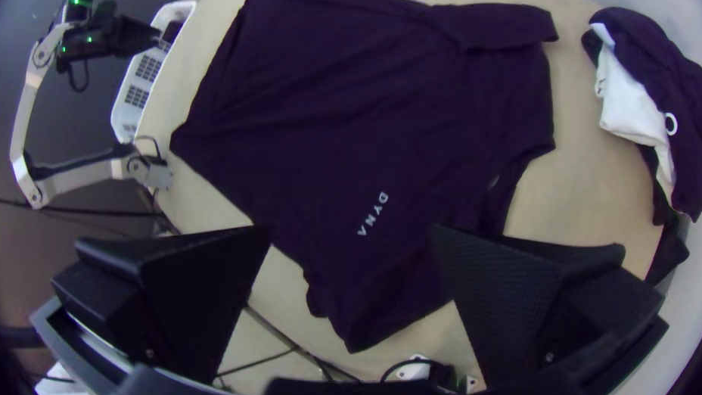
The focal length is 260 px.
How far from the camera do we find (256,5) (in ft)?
1.38

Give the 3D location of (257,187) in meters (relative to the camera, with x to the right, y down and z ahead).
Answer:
(-0.149, -0.014, 0.396)

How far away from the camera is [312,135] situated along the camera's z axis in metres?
0.36

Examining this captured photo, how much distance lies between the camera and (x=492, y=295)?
0.219 feet

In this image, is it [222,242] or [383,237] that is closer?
[222,242]

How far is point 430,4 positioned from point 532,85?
202 mm

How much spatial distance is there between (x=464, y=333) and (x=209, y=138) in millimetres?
536

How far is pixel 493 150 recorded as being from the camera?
27.1cm

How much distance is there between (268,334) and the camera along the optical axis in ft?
1.30

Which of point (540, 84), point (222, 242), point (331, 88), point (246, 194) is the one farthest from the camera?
point (246, 194)

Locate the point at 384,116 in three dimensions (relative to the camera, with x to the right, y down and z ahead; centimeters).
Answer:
(4.4, -10.5, 32.3)

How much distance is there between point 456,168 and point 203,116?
47.9cm

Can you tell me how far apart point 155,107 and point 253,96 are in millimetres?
414

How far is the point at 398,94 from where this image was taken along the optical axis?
12.46 inches

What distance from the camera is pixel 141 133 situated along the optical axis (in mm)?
572

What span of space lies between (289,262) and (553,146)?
399 millimetres

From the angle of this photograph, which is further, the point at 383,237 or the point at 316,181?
the point at 316,181

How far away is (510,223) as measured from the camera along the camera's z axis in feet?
0.90

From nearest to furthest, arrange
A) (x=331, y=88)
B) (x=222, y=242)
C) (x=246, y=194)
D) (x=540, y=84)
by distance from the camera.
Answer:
(x=222, y=242), (x=540, y=84), (x=331, y=88), (x=246, y=194)

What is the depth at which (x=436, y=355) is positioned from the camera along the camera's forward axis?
0.30 meters

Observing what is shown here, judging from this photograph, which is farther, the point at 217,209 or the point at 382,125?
the point at 217,209

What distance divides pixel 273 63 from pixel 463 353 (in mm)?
546

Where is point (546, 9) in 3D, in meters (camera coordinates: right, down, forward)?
(0.312, -0.281, 0.236)
